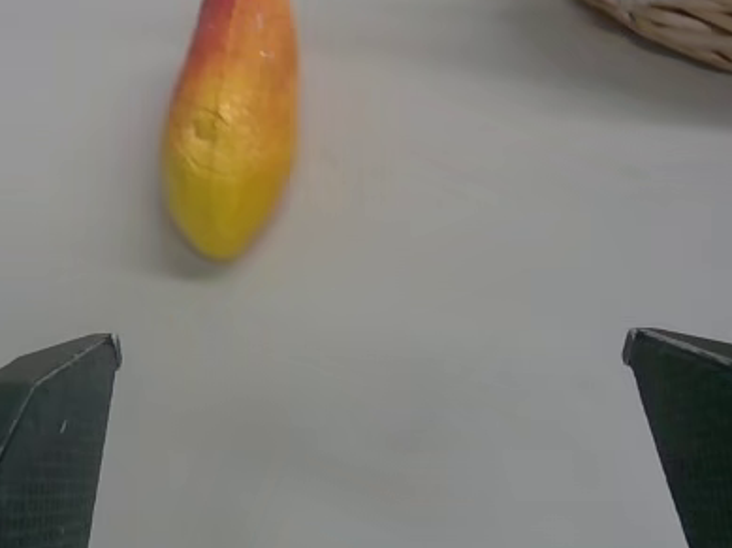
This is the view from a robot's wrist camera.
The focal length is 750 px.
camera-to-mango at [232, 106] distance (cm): 23.2
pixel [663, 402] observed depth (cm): 9.7
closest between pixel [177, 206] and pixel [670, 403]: pixel [670, 403]
